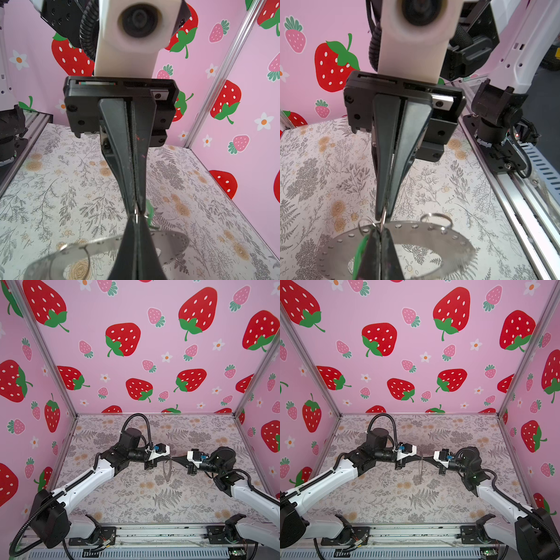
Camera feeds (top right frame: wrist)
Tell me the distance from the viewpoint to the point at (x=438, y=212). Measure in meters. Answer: 0.355 m.
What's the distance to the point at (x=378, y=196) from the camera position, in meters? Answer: 0.092 m.
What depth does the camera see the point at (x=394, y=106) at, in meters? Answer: 0.115 m.
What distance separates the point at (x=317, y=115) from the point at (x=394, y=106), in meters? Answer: 0.717 m.
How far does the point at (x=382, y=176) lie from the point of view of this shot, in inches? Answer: 3.8 in.
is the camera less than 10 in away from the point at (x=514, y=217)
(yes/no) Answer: No.
